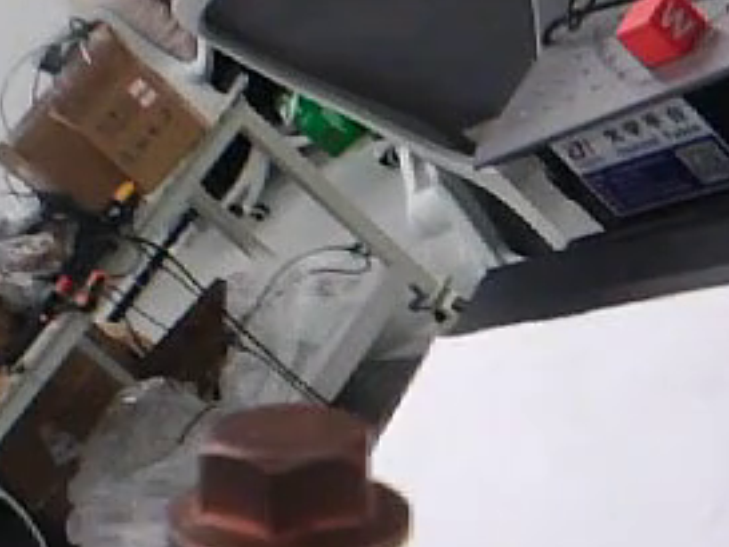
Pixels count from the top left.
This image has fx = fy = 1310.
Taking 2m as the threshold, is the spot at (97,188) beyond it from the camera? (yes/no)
Yes
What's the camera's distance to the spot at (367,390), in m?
2.99m
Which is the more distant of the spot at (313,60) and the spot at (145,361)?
The spot at (145,361)
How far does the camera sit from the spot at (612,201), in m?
0.89m
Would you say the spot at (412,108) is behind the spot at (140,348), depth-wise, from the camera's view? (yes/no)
No
